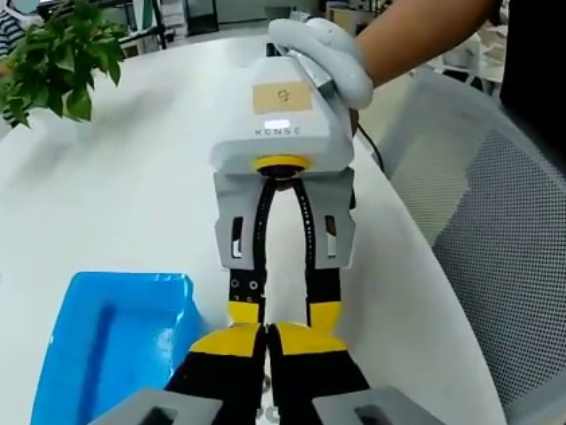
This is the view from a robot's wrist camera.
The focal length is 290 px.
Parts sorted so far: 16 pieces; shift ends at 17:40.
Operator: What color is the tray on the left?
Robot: The tray is bright blue.
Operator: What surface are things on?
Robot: a white tabletop
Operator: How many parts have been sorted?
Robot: 16 pieces
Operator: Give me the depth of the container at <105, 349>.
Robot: 0.205 metres
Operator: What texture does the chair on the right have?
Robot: a grey mesh with small holes
